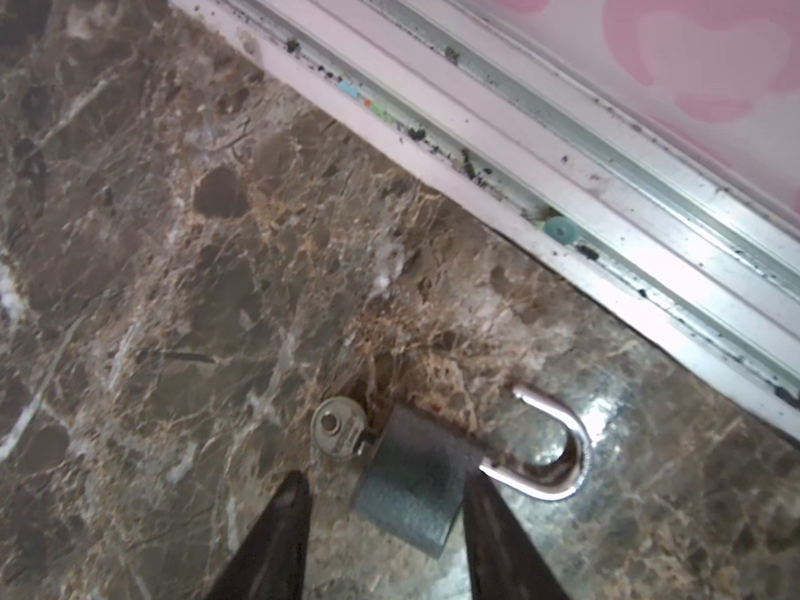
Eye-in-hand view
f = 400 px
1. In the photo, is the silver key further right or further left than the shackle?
Left.
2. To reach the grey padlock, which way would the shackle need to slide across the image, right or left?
Left.
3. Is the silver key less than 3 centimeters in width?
Yes.
